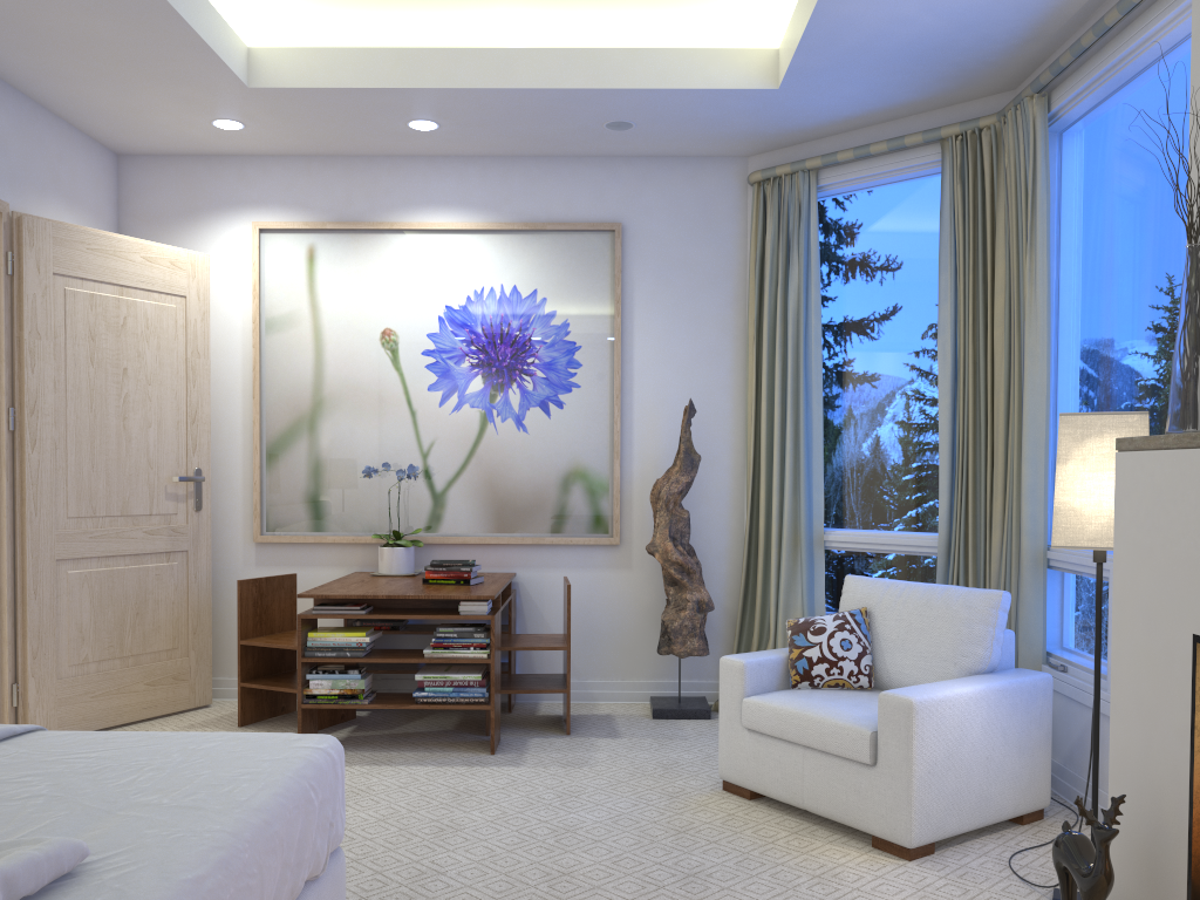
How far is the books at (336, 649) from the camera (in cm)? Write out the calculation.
Edges: (305, 650), (372, 648)
Real span ≈ 25.4 cm
Apparent span = √((372 - 305)² + (650 - 648)²) = 67 px
Focal length ≈ 1040 px
Depth = focal length · real span / apparent span = 1040 · 25.4 / 67 = 394.3 cm
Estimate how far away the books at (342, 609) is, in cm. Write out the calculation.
Edges: (312, 609), (372, 609)
Real span ≈ 23.2 cm
Apparent span = 372 - 312 = 60 px
Depth = focal length · real span / apparent span = 1040 · 23.2 / 60 = 402.1 cm
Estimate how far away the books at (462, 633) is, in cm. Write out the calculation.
Edges: (434, 631), (490, 632)
Real span ≈ 21.3 cm
Apparent span = √((490 - 434)² + (632 - 631)²) = 56 px
Depth = focal length · real span / apparent span = 1040 · 21.3 / 56 = 395.6 cm
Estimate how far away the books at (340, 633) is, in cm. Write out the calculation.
Edges: (307, 634), (382, 634)
Real span ≈ 28.5 cm
Apparent span = 382 - 307 = 75 px
Depth = focal length · real span / apparent span = 1040 · 28.5 / 75 = 395.2 cm
